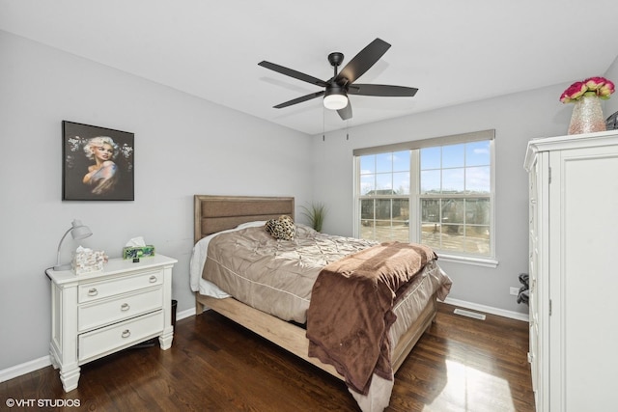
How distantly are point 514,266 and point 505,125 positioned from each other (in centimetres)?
164

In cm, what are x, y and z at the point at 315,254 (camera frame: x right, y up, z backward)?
(6, -47, -258)

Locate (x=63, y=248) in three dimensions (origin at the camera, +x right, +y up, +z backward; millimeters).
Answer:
(-2058, -356, -2197)

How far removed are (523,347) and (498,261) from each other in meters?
1.03

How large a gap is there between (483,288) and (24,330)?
177 inches

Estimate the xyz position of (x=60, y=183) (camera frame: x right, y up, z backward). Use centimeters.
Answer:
(-207, 18, -218)

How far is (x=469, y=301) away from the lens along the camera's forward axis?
3.29 m

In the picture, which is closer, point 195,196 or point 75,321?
point 75,321

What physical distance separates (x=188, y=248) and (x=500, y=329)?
349 cm

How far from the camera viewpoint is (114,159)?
243 cm

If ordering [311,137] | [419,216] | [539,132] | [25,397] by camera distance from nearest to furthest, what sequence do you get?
[25,397] < [539,132] < [419,216] < [311,137]

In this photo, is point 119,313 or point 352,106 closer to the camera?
point 119,313

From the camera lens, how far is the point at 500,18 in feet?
5.87

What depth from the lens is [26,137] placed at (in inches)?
79.7

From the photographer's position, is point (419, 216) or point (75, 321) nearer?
point (75, 321)

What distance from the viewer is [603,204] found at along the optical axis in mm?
1090

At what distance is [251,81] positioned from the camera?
2.73 metres

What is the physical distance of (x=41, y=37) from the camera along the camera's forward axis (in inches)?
79.6

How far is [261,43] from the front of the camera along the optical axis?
209 cm

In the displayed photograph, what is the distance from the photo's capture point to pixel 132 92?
2592 millimetres

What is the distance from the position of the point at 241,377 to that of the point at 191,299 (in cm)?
143

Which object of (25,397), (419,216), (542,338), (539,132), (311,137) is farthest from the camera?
(311,137)

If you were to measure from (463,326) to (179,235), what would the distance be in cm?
326
